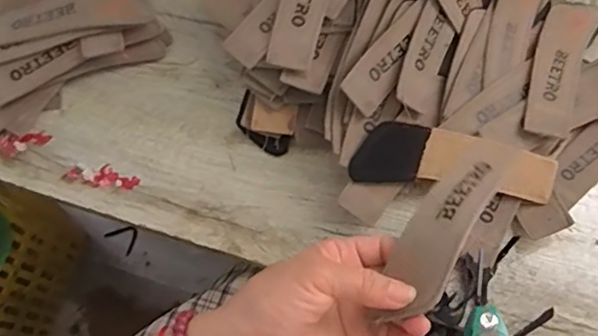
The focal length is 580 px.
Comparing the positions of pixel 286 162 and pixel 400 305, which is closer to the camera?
pixel 400 305

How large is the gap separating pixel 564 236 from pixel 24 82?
501 mm

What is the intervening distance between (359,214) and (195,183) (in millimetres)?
154

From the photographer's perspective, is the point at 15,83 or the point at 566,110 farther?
the point at 15,83

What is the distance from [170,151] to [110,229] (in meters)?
0.626

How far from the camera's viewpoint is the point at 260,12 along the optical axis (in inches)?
20.22

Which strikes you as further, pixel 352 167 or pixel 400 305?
pixel 352 167

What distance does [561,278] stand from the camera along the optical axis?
1.527 ft

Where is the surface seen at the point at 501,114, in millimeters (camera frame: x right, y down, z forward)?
(176, -46, 492)

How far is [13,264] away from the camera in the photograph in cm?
86.2

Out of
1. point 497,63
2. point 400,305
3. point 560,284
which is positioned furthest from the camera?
point 497,63

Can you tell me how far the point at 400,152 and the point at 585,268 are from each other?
0.183 metres

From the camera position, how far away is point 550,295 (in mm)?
461

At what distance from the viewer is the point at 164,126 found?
0.551m

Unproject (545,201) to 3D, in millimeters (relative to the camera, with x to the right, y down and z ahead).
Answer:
(207, 28, 473)

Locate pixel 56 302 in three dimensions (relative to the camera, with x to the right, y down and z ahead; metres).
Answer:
(-0.405, 0.226, 0.997)

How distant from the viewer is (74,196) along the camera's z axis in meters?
0.533

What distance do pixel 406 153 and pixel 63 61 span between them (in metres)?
0.325

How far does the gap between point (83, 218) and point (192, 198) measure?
0.661 meters

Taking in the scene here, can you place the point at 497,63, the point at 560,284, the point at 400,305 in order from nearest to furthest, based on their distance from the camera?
the point at 400,305
the point at 560,284
the point at 497,63

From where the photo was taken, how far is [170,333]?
345mm

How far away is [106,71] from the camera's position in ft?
1.874

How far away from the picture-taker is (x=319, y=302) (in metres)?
0.333
